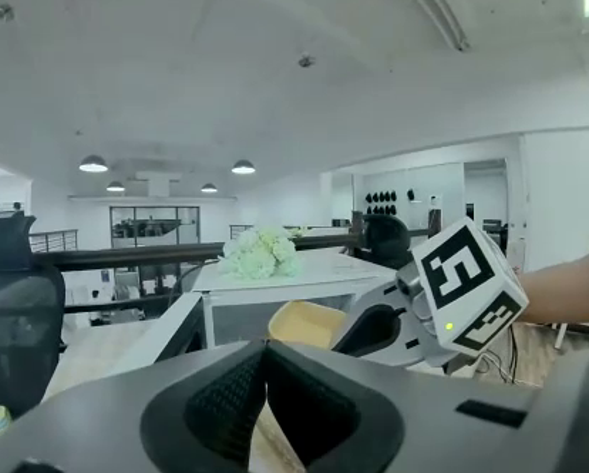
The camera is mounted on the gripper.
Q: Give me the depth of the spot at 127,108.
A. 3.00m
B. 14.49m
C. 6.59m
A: A
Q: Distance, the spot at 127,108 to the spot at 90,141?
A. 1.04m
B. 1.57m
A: B
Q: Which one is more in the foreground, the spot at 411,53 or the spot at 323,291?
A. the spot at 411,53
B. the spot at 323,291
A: B
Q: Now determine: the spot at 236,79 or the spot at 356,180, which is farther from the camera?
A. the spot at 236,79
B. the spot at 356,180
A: B
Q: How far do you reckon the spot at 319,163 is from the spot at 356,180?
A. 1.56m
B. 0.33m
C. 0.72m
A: A
